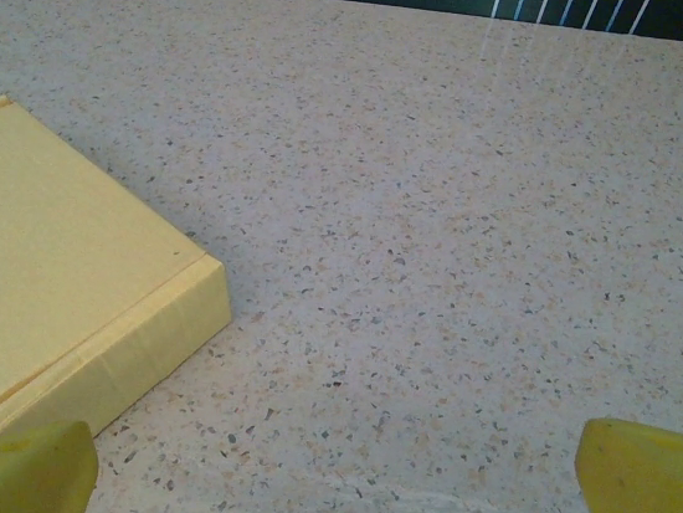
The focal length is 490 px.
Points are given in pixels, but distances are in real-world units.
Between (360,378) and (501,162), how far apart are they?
16.2cm

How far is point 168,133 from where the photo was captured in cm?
28.2

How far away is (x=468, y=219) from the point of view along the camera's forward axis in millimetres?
251

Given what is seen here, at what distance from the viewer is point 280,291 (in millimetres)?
213

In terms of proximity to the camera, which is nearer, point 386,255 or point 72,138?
point 386,255

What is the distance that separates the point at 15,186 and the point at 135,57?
0.186 m

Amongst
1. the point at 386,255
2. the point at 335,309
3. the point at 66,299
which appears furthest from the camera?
the point at 386,255

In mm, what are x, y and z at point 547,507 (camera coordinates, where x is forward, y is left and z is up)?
(163, -69, -84)

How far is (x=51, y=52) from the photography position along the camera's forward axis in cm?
33.3

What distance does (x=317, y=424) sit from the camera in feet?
0.578

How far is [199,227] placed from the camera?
0.235m

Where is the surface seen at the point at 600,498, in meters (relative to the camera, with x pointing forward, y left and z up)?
(0.088, -0.047, -0.044)

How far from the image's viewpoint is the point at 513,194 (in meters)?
0.265

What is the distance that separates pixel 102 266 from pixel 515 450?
160 mm

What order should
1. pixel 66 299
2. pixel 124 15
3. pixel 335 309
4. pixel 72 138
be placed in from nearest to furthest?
pixel 66 299 → pixel 335 309 → pixel 72 138 → pixel 124 15

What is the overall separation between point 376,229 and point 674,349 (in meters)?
0.139

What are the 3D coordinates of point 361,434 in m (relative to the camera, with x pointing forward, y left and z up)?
(0.175, -0.007, -0.064)

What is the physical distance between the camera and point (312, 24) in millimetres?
381

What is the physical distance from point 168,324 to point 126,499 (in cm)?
5.8

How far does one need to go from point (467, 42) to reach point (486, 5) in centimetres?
5.8

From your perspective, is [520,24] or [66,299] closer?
[66,299]

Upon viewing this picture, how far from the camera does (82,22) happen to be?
364mm

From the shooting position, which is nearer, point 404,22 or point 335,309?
point 335,309
